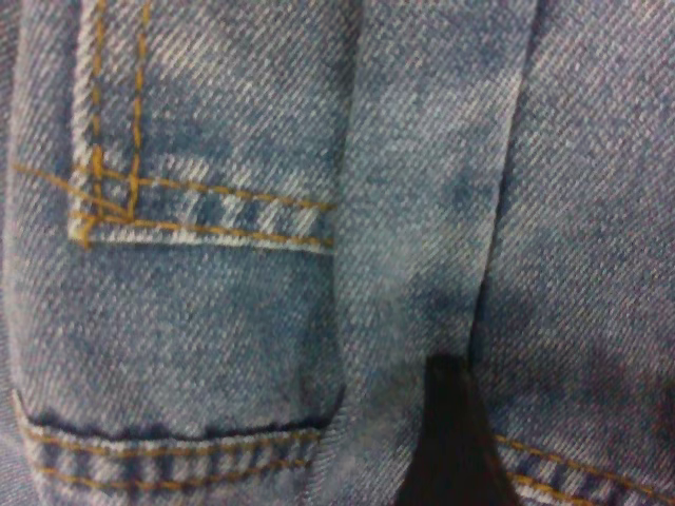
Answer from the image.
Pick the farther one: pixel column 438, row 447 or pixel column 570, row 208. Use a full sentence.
Between pixel column 438, row 447 and pixel column 570, row 208, the more distant from the lens is pixel column 570, row 208.
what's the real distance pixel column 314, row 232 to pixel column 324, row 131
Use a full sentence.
The direct distance between pixel column 314, row 232 and pixel column 324, row 131 works out to 17 millimeters.
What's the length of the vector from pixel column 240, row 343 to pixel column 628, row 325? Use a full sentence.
As the crow flies, pixel column 240, row 343 to pixel column 628, row 325 is 69 millimeters.
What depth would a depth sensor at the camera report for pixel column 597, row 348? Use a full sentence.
The distance between the lens and pixel column 597, row 348 is 117 millimeters.
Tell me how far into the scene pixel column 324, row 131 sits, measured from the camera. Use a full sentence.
Pixel column 324, row 131 has a depth from the camera of 110 millimeters.
